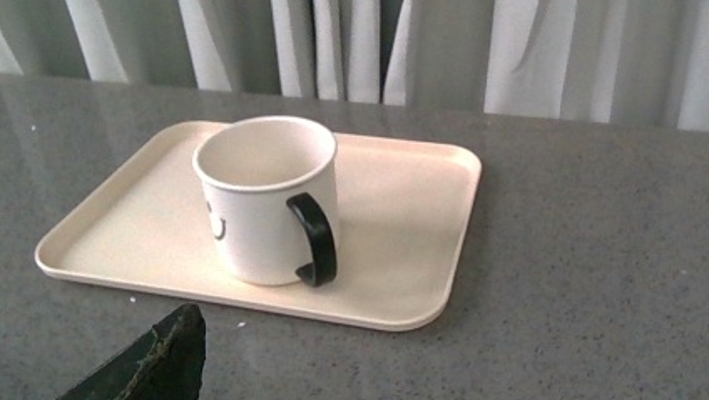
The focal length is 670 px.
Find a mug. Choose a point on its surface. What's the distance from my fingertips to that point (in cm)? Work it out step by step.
Where the fingertips would meet: pixel (479, 326), depth ~ 10.0 cm
Mug: pixel (265, 201), depth ~ 40.6 cm
Ahead = object depth - fingertip depth = 40.6 - 10.0 = 30.6 cm
Right of the fingertips ~ -10.6 cm
Down from the fingertips ~ -0.7 cm
Distance = sqrt(ahead**2 + right**2 + down**2) = sqrt(30.6**2 + (-10.6)**2 + (-0.7)**2) = 32.4 cm
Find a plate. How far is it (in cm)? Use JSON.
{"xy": [410, 218], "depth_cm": 53.0}
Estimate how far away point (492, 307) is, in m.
0.446
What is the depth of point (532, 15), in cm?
59.4
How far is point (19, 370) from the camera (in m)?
0.401
